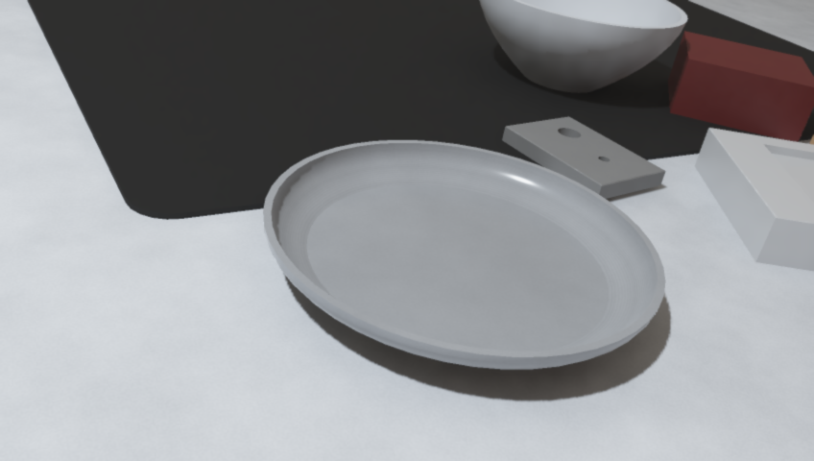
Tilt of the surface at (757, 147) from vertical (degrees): 90
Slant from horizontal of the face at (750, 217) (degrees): 90
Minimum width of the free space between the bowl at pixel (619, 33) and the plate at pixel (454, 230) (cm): 13
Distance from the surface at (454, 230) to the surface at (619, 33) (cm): 20
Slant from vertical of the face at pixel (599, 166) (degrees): 88
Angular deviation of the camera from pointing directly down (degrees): 60
